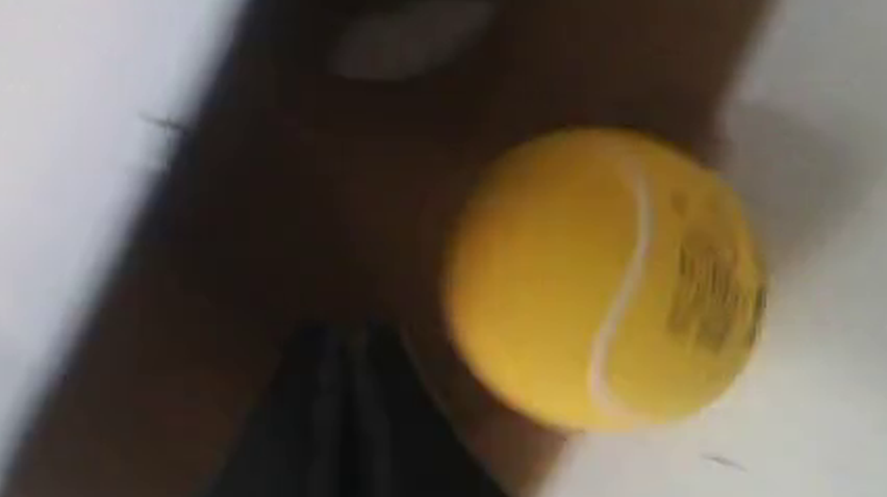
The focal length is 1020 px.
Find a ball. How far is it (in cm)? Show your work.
Position in the image: (604, 279)
Opposite edges: (603, 129), (603, 431)
Apparent span = 431 − 129 = 302 px
Real span ≈ 5.4 cm
Depth = focal length × real span / apparent span = 1020 × 5.4 / 302 = 18.2 cm
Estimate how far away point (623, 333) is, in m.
0.17
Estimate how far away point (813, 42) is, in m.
0.23
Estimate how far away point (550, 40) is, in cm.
25.8
